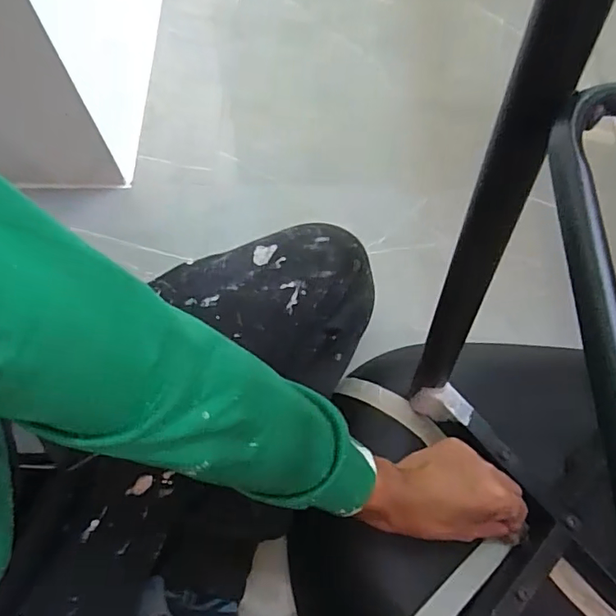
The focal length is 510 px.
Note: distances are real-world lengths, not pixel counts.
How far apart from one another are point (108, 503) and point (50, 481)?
0.049 metres

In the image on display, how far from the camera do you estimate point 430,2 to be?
0.891m

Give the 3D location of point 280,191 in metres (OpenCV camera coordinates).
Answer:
(-0.041, -0.168, 0.757)

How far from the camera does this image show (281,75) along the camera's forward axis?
2.841 ft

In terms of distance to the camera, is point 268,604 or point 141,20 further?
point 141,20

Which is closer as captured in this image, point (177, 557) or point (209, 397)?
point (209, 397)

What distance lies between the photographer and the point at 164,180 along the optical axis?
0.754 m

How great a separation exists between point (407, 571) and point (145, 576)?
9.22 inches

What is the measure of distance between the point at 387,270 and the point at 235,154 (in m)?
0.288

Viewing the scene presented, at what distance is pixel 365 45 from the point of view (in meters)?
0.866

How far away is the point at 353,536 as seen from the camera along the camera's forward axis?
1.587 feet

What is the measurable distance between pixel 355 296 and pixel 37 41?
0.404 m

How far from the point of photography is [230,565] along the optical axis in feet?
1.589

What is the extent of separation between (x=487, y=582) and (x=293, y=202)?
1.742 feet

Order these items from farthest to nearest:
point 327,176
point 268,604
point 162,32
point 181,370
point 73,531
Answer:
point 162,32, point 327,176, point 268,604, point 73,531, point 181,370

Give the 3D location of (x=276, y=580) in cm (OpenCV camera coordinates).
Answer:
(-3.4, 28.8, 52.5)

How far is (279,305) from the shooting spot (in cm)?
51.3

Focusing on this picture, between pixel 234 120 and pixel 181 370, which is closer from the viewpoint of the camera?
pixel 181 370

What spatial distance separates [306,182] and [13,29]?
0.386m

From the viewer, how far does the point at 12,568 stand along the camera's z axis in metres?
0.388

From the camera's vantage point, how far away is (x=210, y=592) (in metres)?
0.480

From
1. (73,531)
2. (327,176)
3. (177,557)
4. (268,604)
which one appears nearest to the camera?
(73,531)

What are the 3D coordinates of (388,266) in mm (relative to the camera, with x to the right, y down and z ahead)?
(111, -56, 711)
